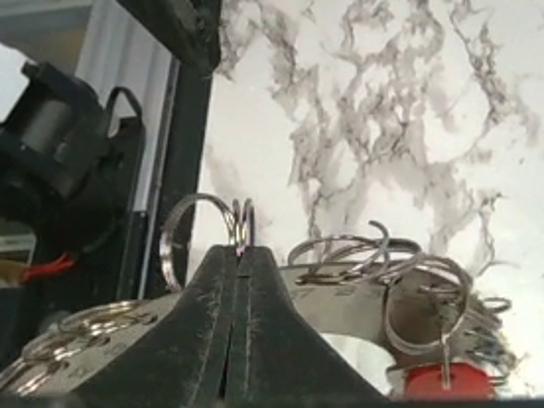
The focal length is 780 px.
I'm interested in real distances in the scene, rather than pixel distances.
Please estimate how far the spot at pixel x=144, y=109 lies from the spot at pixel x=324, y=10.
Answer: around 17.8 cm
Could you work out the distance between the spot at pixel x=403, y=172 and the spot at pixel x=503, y=170?
Answer: around 7.1 cm
Give the 3D distance separating the spot at pixel x=125, y=381 and the spot at pixel x=401, y=14.
Answer: around 60.6 cm
Pick the nearer of the spot at pixel x=144, y=109 and the spot at pixel x=64, y=314.
Answer: the spot at pixel x=64, y=314
Find the depth of the spot at pixel x=403, y=172.
Answer: around 56.5 cm
hey which is further back, the spot at pixel x=125, y=381 or the spot at pixel x=401, y=14
Answer: the spot at pixel x=401, y=14
